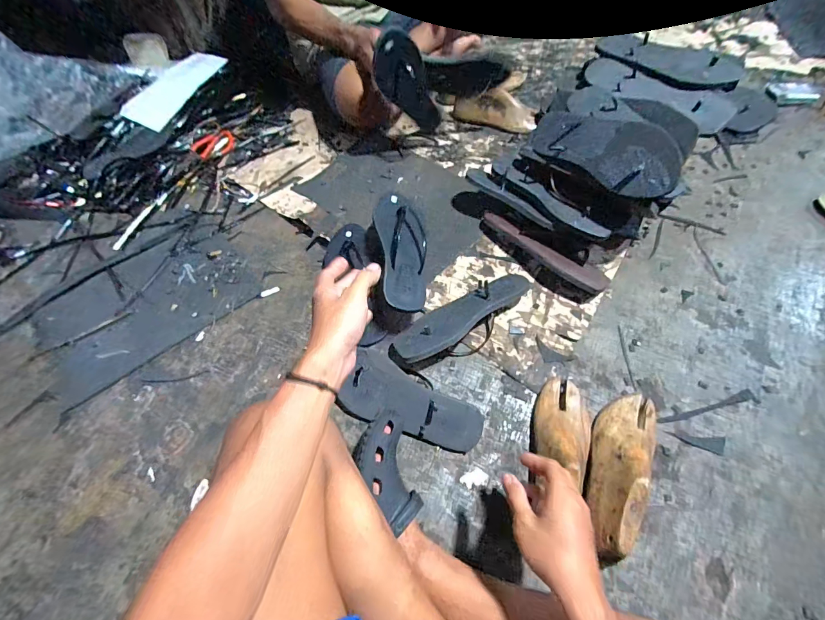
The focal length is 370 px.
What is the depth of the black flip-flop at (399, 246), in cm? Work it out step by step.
Edge pixels: (394, 193), (409, 312)
Physical span ≈ 21.3 cm
Span in the image = √((409 - 394)² + (312 - 193)²) = 120 px
Distance = focal length · physical span / span in the image = 370 · 21.3 / 120 = 65.7 cm
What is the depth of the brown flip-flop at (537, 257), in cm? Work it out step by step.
Edge pixels: (480, 227), (601, 293)
Physical span ≈ 26.3 cm
Span in the image = √((601 - 480)² + (293 - 227)²) = 138 px
Distance = focal length · physical span / span in the image = 370 · 26.3 / 138 = 70.5 cm
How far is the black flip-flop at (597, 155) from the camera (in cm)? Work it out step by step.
Edge pixels: (531, 136), (682, 170)
Physical span ≈ 25.1 cm
Span in the image = √((682 - 531)² + (170 - 136)²) = 155 px
Distance = focal length · physical span / span in the image = 370 · 25.1 / 155 = 59.9 cm
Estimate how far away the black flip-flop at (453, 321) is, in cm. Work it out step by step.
Edge pixels: (394, 353), (530, 281)
Physical span ≈ 26.4 cm
Span in the image = √((530 - 394)² + (353 - 281)²) = 154 px
Distance = focal length · physical span / span in the image = 370 · 26.4 / 154 = 63.4 cm
